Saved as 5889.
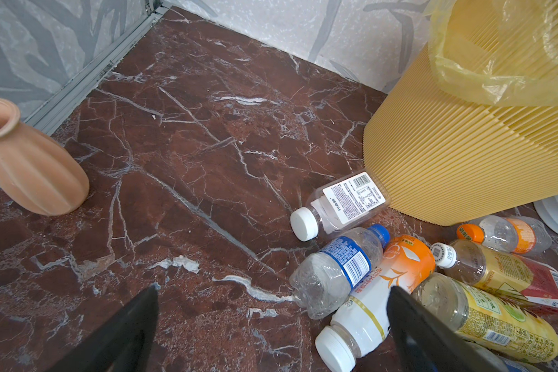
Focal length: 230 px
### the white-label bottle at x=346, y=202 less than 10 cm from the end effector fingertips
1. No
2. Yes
1

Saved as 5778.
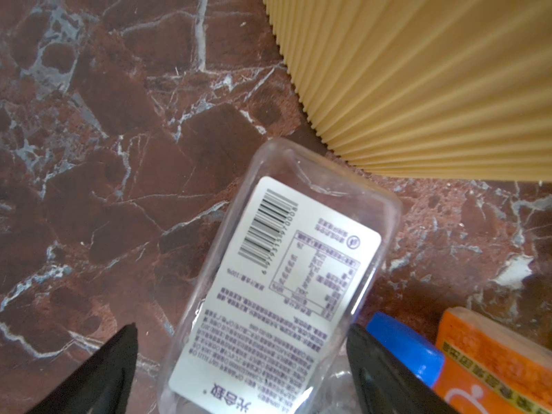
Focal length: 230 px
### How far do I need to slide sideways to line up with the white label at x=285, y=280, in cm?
Right: 1.9 cm

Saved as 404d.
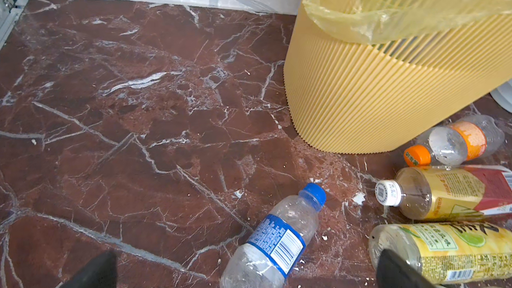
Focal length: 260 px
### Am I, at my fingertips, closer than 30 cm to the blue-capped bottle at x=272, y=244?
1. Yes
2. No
1

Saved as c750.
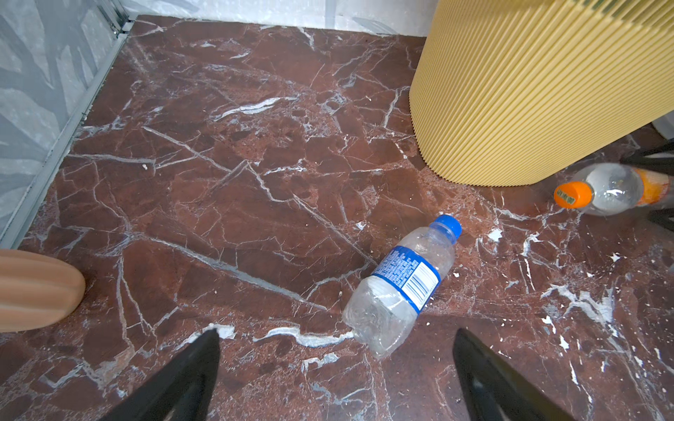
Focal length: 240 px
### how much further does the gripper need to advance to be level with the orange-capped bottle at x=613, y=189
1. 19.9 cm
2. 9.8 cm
1

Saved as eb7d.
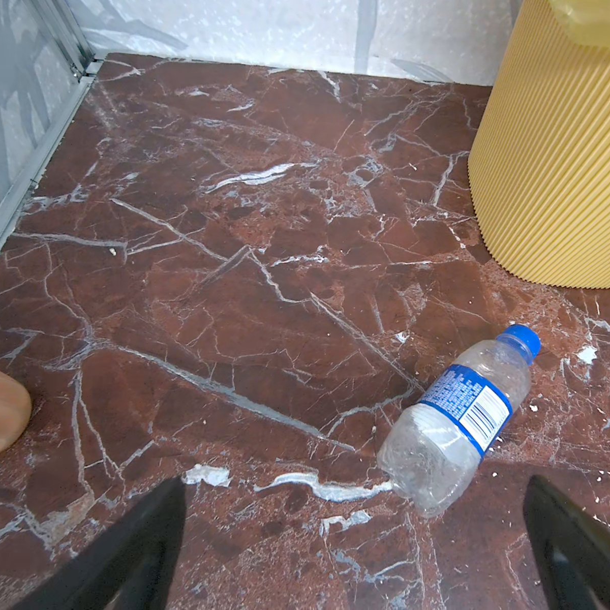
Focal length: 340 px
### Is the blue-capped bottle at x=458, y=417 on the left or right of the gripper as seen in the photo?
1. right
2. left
1

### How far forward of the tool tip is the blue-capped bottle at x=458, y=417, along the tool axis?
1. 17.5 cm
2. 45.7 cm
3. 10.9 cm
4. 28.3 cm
3

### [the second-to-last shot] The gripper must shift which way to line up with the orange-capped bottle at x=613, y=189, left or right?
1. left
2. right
2

